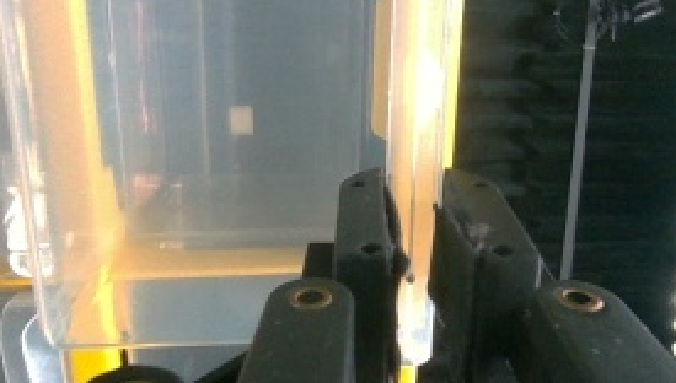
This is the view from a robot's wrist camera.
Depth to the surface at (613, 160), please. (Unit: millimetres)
2332
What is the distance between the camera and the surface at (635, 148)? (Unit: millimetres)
2339
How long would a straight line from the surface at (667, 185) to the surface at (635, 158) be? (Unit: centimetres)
24.0
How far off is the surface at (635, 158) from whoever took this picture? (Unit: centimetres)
235.1
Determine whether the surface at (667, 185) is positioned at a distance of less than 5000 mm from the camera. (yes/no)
Yes
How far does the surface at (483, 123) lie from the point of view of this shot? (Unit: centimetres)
223.2
